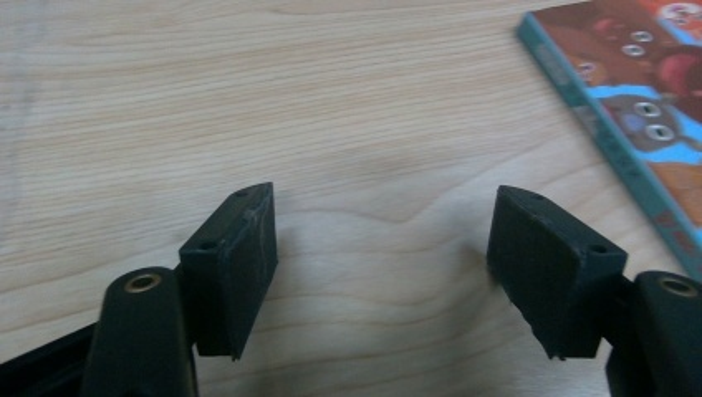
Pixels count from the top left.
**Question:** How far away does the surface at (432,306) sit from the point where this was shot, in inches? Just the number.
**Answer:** 4.0

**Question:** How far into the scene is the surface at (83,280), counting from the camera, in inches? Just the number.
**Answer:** 4.0

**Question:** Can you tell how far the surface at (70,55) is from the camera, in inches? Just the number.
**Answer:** 5.7

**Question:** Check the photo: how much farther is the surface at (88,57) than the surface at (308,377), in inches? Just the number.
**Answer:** 2.0

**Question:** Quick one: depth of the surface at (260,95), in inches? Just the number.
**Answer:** 5.3

